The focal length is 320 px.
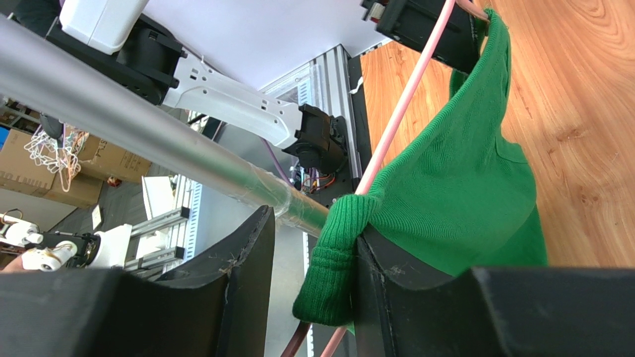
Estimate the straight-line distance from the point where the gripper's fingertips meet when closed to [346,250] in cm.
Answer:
3.8

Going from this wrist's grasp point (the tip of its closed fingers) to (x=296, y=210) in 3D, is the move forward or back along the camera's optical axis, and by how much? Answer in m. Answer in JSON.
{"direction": "forward", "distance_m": 0.039}

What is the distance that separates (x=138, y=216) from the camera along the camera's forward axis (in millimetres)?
2682

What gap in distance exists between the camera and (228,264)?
81mm

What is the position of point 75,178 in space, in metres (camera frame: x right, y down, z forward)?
(-2.429, 0.009, 3.235)

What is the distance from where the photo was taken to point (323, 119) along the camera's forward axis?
1.764 feet

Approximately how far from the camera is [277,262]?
63.3 centimetres

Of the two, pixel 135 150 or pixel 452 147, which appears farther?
pixel 452 147

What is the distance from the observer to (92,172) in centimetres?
310.1

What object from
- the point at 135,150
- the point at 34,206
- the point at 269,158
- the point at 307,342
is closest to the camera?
the point at 135,150

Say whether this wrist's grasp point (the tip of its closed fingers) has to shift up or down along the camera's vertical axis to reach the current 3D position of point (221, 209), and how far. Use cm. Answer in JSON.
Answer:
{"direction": "down", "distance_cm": 6.3}

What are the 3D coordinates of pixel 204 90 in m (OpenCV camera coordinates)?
(-0.147, -0.117, 0.430)

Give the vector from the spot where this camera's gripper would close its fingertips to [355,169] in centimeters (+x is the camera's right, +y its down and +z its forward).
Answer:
(8.1, -3.1, 45.9)

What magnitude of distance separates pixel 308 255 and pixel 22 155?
3668 millimetres

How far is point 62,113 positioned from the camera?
0.10 m

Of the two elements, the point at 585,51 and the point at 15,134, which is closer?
the point at 585,51

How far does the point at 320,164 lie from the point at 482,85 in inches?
15.07

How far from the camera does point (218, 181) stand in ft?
0.49

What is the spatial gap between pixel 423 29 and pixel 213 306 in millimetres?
230

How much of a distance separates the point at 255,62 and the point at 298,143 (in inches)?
15.82

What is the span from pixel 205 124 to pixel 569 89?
87.5cm

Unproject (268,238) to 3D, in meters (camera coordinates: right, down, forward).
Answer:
(-0.017, 0.023, 0.121)

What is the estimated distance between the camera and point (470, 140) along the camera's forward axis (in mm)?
200

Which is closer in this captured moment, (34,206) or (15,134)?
(15,134)

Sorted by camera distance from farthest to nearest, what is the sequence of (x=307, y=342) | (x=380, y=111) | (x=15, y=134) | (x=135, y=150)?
(x=15, y=134) > (x=380, y=111) > (x=307, y=342) > (x=135, y=150)

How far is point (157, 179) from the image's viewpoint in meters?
1.92

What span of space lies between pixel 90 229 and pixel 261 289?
12.570 feet
